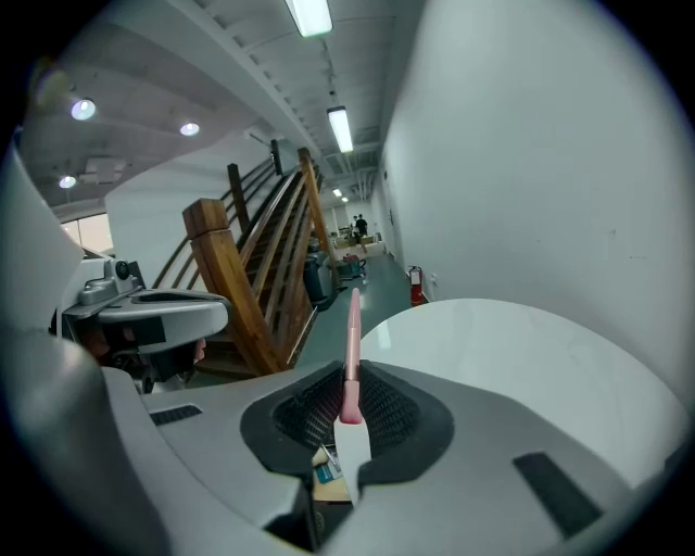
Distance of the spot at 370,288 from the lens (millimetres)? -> 2685 mm.
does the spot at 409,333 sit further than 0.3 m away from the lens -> Yes.
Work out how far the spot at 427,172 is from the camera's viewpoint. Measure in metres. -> 1.084 m.
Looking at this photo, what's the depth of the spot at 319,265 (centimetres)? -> 213.6 cm.
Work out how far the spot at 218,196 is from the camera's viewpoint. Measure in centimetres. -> 209.2 cm.
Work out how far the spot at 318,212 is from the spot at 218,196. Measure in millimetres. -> 1746 mm.
